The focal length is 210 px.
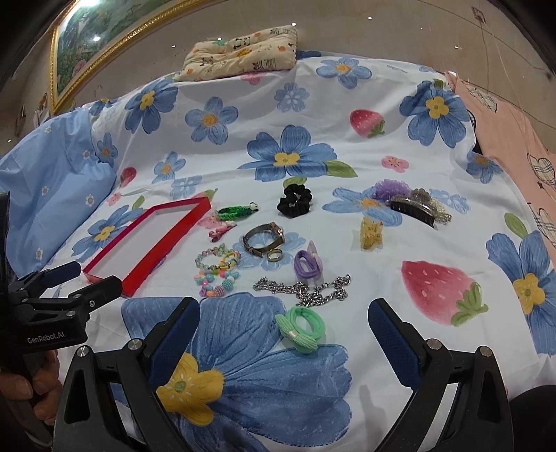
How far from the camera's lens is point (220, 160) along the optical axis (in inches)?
24.97

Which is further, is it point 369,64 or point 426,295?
point 369,64

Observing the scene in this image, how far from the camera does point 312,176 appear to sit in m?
0.51

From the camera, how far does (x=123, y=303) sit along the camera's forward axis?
8.48 inches

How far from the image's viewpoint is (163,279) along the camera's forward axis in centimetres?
28.3

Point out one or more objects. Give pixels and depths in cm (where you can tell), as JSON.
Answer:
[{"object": "empty red tray", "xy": [153, 262], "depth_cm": 31.0}, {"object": "pink sheet", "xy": [514, 132]}, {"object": "yellow clip", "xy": [371, 234], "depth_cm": 27.3}, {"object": "black scrunchie", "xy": [296, 201], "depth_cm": 39.0}, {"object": "silver chain", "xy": [305, 290]}, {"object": "green hair tie", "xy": [300, 328]}]

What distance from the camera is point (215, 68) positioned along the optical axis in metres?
0.54

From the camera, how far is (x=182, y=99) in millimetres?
558

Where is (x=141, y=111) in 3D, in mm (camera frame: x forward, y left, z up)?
(568, 526, 477)

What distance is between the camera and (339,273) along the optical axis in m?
0.25

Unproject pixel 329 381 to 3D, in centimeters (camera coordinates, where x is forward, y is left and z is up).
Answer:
(13.6, -3.6, -11.0)

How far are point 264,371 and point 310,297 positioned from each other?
99mm

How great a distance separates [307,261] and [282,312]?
0.08 metres

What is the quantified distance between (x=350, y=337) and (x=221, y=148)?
0.65m

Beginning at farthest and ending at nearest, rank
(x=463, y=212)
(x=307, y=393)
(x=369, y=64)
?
(x=369, y=64) → (x=463, y=212) → (x=307, y=393)

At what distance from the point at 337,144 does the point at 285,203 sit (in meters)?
0.35

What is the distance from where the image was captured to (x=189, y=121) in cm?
59.4

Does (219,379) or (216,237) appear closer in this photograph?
(219,379)
